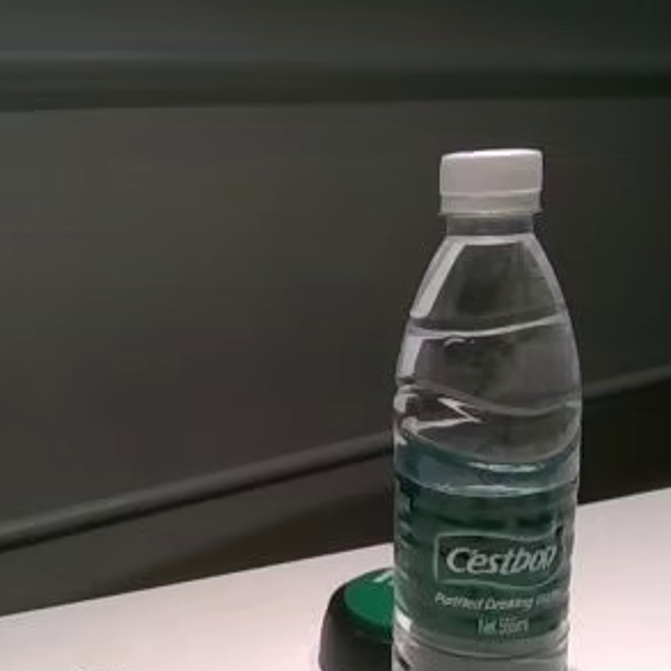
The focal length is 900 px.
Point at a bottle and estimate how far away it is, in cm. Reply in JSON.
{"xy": [486, 411], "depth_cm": 28.5}
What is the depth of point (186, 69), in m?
0.677
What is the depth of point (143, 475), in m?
0.968
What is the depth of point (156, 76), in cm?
66.8
